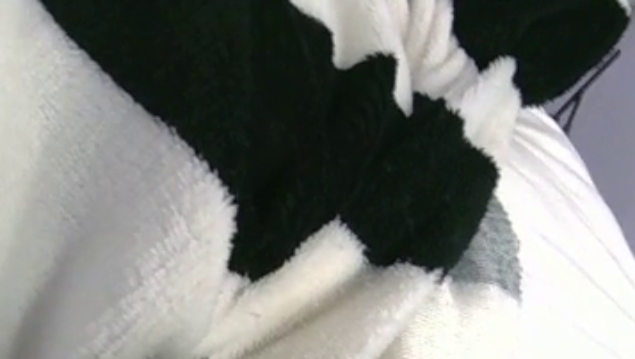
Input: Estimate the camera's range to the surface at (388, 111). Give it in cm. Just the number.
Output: 19.5
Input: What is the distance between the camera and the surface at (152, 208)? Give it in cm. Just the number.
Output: 13.2
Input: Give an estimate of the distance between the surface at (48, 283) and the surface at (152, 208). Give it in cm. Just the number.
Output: 2.2
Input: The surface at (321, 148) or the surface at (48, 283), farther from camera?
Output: surface at (321, 148)
